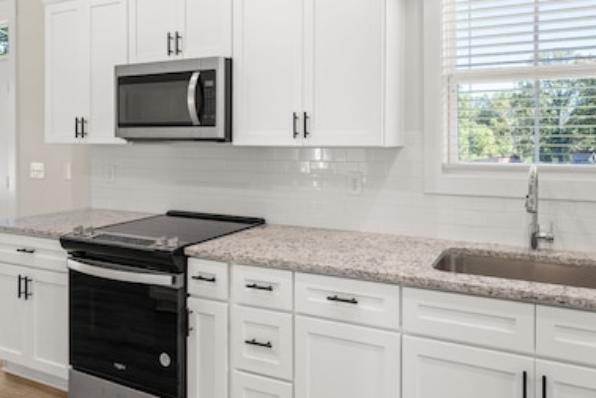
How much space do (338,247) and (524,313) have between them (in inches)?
36.2

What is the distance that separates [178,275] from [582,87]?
2.07 m

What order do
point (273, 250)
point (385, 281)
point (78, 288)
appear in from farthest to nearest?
1. point (78, 288)
2. point (273, 250)
3. point (385, 281)

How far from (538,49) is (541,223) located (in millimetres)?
832

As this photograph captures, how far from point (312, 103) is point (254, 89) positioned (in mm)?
360

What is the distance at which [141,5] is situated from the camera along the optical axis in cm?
287

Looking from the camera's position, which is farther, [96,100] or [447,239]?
[96,100]

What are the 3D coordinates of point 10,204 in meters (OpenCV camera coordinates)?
(-2.32, 0.02, 4.34)

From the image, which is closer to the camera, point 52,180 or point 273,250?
point 273,250

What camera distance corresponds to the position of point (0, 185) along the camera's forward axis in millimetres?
4397

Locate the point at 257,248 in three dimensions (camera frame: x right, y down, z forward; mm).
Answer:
(-173, 221, 2312)

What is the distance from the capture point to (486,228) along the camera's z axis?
7.54 feet

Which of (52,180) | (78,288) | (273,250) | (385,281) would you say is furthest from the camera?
(52,180)

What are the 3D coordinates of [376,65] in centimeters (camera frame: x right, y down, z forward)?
(37, -63, 219)

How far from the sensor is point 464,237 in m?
2.36

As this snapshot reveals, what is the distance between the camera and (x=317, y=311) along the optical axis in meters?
2.06

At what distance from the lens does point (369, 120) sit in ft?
7.37

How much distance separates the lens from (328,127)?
7.71 feet

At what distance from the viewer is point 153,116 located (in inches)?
110

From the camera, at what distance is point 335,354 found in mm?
2042

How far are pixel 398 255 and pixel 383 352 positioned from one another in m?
0.43

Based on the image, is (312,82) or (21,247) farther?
(21,247)

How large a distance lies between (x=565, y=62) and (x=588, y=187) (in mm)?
594
